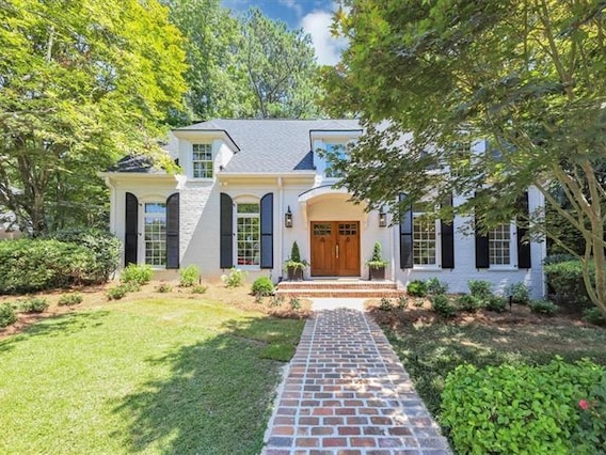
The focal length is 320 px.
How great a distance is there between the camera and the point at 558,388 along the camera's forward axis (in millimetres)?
2396

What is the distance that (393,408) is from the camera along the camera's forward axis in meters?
3.46

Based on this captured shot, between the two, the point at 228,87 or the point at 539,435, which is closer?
the point at 539,435

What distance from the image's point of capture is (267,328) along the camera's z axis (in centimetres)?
675

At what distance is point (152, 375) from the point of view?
446cm

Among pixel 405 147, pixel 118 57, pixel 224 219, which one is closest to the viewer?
pixel 405 147

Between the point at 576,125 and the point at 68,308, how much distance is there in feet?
34.0

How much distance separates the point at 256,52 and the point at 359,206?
1899cm

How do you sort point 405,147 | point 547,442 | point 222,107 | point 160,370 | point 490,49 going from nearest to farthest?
point 547,442
point 490,49
point 160,370
point 405,147
point 222,107

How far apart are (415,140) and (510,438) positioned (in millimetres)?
4450

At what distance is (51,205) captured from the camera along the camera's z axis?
14160 millimetres

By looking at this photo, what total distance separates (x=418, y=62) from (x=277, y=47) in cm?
2502

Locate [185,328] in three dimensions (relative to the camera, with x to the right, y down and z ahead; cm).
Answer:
(-241, 207, 658)

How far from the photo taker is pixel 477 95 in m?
3.15

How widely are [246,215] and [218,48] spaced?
16318mm

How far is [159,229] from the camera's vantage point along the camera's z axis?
1183 centimetres

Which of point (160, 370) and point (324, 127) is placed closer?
point (160, 370)

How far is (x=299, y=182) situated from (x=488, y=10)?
28.4ft

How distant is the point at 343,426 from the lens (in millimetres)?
3154

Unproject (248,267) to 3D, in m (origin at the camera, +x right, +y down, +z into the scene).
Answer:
(-1.97, 1.45, 11.54)

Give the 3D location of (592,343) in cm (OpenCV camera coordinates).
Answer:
(560, 224, 591)

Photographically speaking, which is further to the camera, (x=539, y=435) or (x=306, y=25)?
(x=306, y=25)

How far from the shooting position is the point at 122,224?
1162 cm
